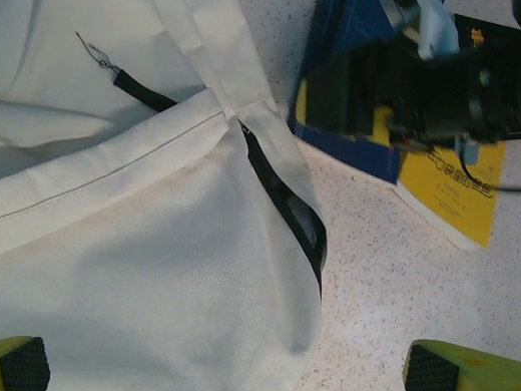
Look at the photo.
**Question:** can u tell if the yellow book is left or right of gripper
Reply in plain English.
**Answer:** Going by the photo, right.

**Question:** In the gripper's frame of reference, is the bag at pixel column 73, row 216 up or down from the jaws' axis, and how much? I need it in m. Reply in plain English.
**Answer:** Move 0.032 m down.

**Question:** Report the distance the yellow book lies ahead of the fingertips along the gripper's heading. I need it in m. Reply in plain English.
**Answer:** 0.323 m.

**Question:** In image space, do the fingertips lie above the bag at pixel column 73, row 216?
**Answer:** No.

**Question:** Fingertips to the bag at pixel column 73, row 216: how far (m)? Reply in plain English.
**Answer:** It measures 0.164 m.

